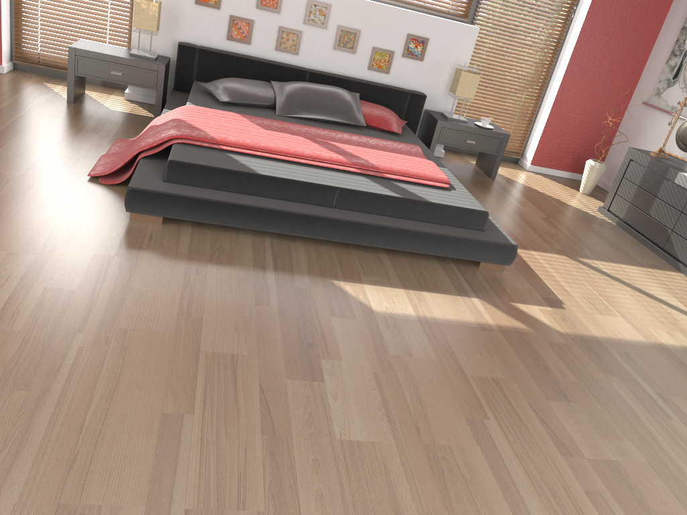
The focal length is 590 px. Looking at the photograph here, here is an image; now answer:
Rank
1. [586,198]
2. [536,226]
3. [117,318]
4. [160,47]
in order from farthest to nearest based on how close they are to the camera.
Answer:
[586,198], [160,47], [536,226], [117,318]

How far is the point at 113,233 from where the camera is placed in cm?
288

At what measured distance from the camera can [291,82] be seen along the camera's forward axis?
15.2 feet

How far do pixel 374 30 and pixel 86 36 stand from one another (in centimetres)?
247

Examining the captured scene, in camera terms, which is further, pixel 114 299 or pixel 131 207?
pixel 131 207

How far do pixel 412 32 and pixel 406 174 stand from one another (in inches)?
82.6

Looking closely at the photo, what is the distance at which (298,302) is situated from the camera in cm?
269

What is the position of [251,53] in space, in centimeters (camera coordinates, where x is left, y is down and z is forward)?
(79, -174, 507)

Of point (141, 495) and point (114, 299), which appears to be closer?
point (141, 495)

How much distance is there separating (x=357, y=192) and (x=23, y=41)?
11.7 ft

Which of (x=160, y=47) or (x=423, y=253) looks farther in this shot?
(x=160, y=47)

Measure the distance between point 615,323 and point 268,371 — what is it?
2.06 meters

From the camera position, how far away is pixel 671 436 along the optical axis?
2414 millimetres

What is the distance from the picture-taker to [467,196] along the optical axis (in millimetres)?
3686

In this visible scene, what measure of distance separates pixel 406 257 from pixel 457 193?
595 millimetres

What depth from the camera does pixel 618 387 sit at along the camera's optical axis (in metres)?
2.66

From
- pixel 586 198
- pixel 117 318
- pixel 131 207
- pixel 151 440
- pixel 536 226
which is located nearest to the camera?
pixel 151 440

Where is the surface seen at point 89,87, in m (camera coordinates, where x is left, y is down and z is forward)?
(2.19, -1.47, 5.14)

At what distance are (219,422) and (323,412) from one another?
362mm

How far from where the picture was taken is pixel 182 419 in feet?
6.18

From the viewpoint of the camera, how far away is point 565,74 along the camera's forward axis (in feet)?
18.7

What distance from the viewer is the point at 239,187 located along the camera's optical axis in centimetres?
319

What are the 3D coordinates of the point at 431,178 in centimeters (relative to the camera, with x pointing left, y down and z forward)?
(-55, -50, 374)
